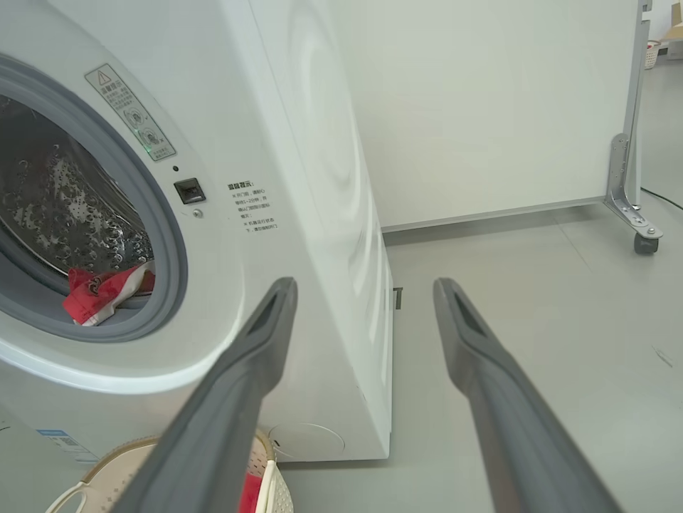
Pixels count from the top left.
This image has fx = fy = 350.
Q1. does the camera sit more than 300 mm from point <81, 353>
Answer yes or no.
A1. Yes

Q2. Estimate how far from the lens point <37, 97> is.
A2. 252 mm

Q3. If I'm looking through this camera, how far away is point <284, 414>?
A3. 427 mm

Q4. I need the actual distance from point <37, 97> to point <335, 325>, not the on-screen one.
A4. 295 mm

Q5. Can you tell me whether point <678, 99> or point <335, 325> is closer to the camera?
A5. Point <335, 325>

